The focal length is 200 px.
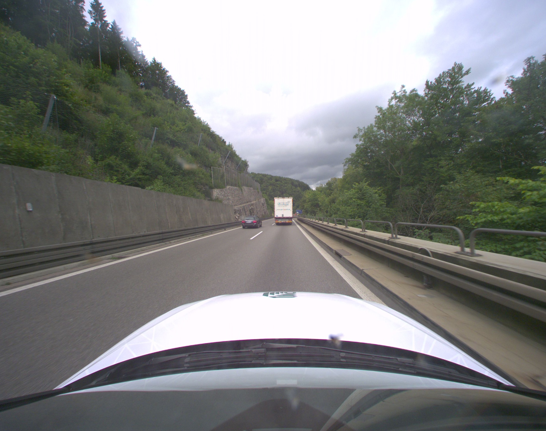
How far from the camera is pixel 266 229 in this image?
817 inches

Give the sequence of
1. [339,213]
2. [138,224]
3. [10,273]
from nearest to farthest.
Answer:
[10,273]
[138,224]
[339,213]

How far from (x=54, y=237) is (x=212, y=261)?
5022 mm

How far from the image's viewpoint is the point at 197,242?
11613 mm

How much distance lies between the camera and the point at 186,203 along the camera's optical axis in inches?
612

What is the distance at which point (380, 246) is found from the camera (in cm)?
515

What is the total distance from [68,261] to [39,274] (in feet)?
2.80

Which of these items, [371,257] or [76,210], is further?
[76,210]

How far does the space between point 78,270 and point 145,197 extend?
5.88 meters

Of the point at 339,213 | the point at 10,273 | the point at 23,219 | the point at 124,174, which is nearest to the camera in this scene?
the point at 10,273

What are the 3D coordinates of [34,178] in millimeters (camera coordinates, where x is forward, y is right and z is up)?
(6208, -7369, 1078)

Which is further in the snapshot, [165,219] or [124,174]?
[124,174]

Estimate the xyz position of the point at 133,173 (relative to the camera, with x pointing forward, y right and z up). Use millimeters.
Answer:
(14948, -10460, 2916)

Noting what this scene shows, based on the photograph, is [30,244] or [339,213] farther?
[339,213]

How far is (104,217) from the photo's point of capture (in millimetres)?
8408

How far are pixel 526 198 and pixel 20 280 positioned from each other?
48.5ft

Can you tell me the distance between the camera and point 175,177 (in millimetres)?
21275

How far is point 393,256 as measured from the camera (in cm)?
455

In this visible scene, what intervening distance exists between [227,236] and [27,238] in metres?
9.27

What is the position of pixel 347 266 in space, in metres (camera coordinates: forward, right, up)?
(5.84, 2.01, -1.49)

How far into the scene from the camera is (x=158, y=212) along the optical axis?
470 inches

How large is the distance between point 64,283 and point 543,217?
14.7m

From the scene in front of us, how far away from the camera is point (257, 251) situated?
8.49m
